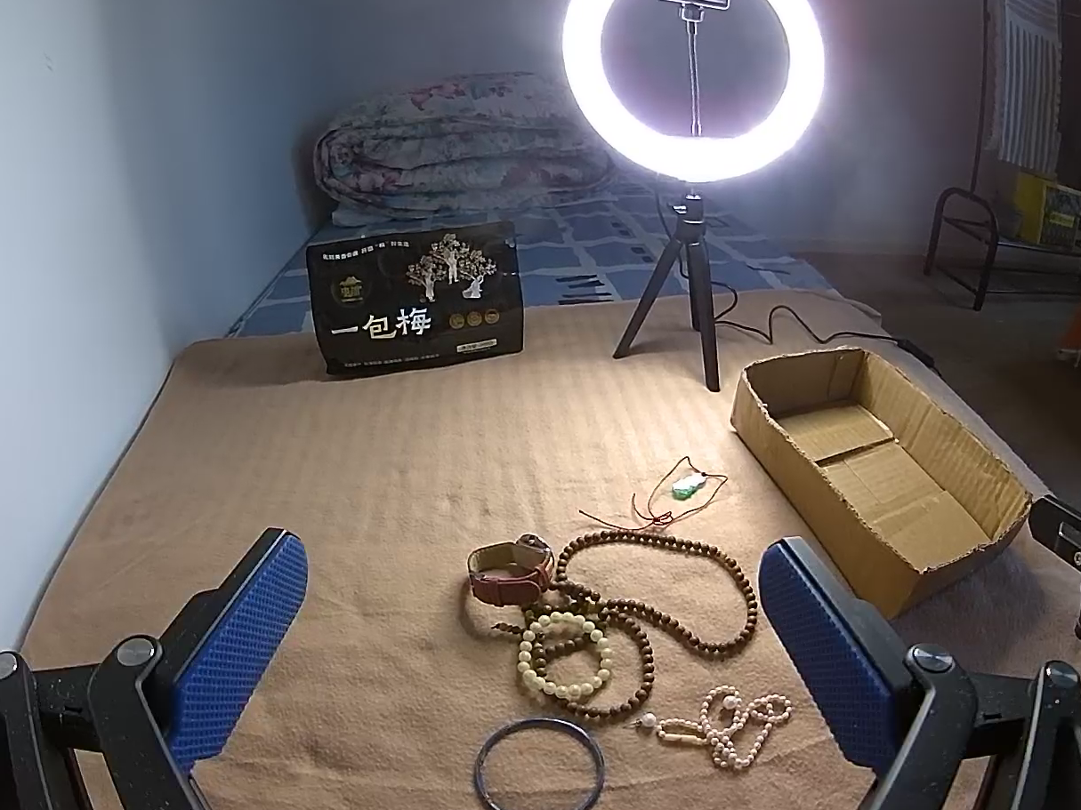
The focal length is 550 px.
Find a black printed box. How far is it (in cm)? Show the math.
Location: (433, 295)
Edges: (313, 310), (520, 287)
Apparent size = √((520 - 313)² + (310 - 287)²) = 208 px
Physical size ≈ 23.3 cm
Distance from the camera = focal length · physical size / apparent size = 550 · 23.3 / 208 = 61.6 cm
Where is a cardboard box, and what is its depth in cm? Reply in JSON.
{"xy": [892, 485], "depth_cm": 40.1}
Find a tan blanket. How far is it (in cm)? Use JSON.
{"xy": [339, 785], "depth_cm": 23.5}
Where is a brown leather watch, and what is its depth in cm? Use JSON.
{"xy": [492, 584], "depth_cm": 33.0}
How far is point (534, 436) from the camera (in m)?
0.505
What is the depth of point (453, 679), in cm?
30.0
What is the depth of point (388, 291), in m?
0.583
